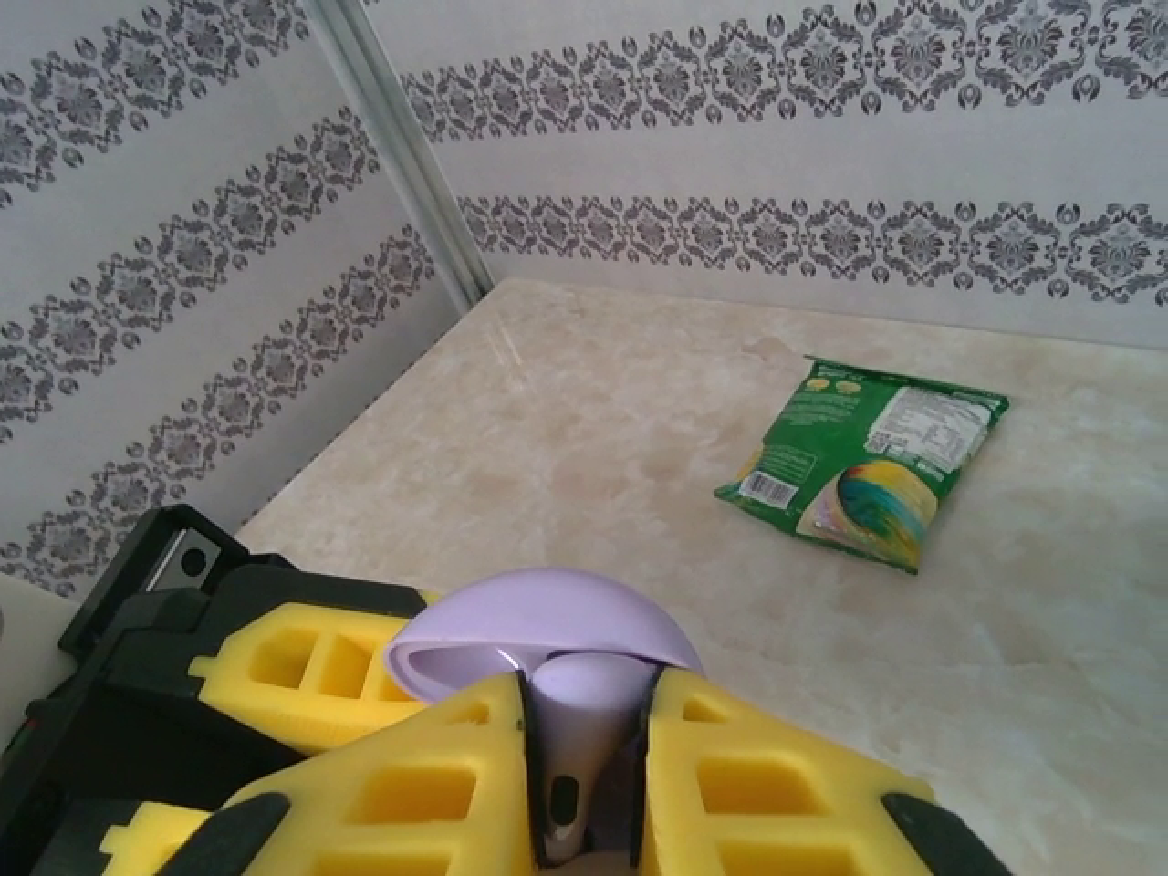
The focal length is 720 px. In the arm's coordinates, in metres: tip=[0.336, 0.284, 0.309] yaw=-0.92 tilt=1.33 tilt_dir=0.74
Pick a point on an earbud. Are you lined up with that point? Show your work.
Earbud: pixel (586, 694)
Spot straight below the gripper: (589, 716)
Error right in the picture ≈ 0.003 m
Error up in the picture ≈ -0.004 m
Picture right, in the arm's axes = (cos(yaw), sin(yaw)) = (cos(-0.92), sin(-0.92)) = (0.606, -0.796)
Picture up, in the arm's axes = (-sin(yaw), cos(yaw)) = (0.796, 0.606)
Move = error right · picture right + error up · picture up = 0.003 · (0.606, -0.796) + (-0.004) · (0.796, 0.606) = (-0.001, -0.005) m
Target = tip + move = (0.336, 0.284) + (-0.001, -0.005) = (0.335, 0.279) m
Length of the move = √((-0.001)² + (-0.005)²) = 0.005 m
Lined up (within 0.02 m)? 0.005 < 0.02, so yes
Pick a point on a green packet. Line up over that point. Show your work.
Green packet: pixel (858, 464)
Spot straight below the gripper: (589, 716)
Error right in the picture ≈ 0.093 m
Error up in the picture ≈ 0.285 m
Picture right, in the arm's axes = (cos(yaw), sin(yaw)) = (cos(-0.92), sin(-0.92)) = (0.606, -0.796)
Picture up, in the arm's axes = (-sin(yaw), cos(yaw)) = (0.796, 0.606)
Move = error right · picture right + error up · picture up = 0.093 · (0.606, -0.796) + 0.285 · (0.796, 0.606) = (0.283, 0.099) m
Target = tip + move = (0.336, 0.284) + (0.283, 0.099) = (0.619, 0.383) m
Length of the move = √(0.283² + 0.099²) = 0.300 m
Lined up to begin with (within 0.02 m)? 0.300 ≥ 0.02, so no
